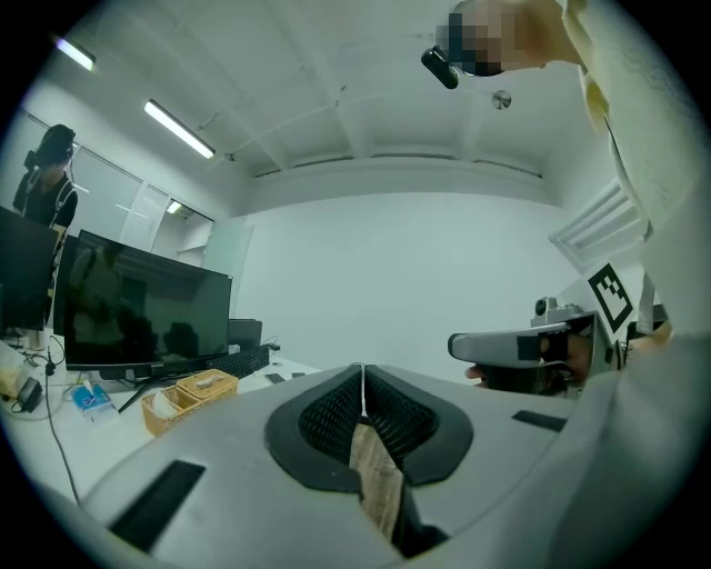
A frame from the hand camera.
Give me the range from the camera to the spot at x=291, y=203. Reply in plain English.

Measured from the camera, the spot at x=291, y=203 is 2.50 meters away.

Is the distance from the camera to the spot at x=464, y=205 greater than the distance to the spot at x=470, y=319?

Yes

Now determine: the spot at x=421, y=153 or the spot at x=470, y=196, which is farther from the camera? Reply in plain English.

As for the spot at x=421, y=153 and the spot at x=470, y=196, the farther away is the spot at x=421, y=153.

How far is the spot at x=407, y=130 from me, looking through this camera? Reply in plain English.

Measured from the camera, the spot at x=407, y=130 is 1.82 meters away.

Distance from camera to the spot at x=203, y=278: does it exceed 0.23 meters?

Yes

